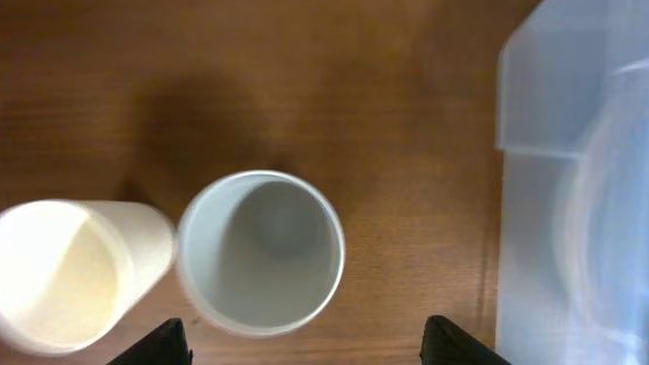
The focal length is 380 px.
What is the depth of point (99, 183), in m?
0.268
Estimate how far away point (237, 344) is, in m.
0.270
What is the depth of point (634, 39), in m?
0.228
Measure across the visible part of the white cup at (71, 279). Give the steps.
True span ≈ 7.6 cm
Edge pixels: (71, 201), (71, 351)
Span in the image = 351 - 201 = 150 px
